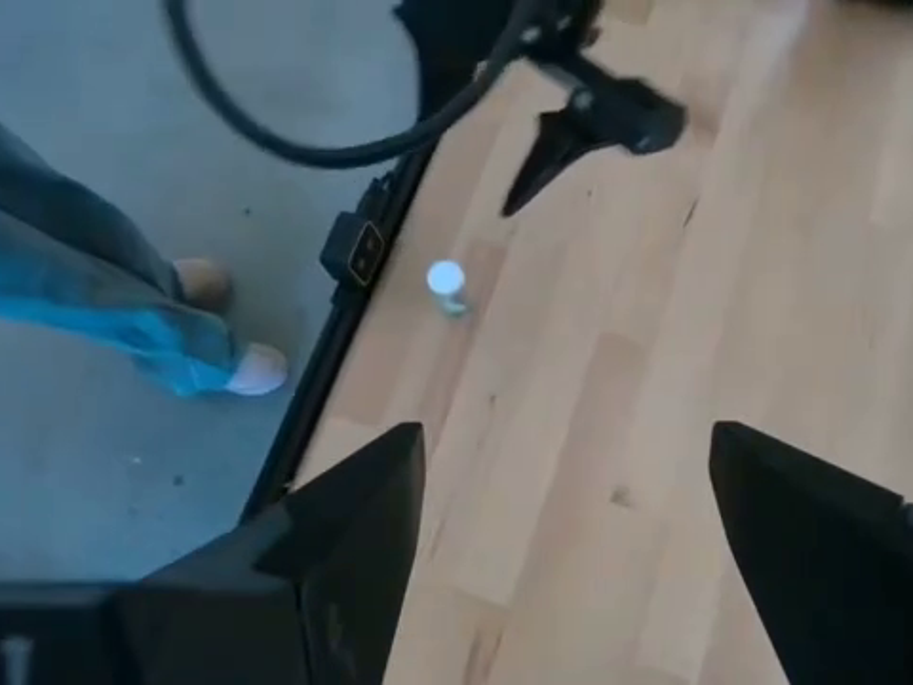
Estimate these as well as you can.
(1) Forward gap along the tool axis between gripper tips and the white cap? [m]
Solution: Roughly 0.347 metres.
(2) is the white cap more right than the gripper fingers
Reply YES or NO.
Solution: NO
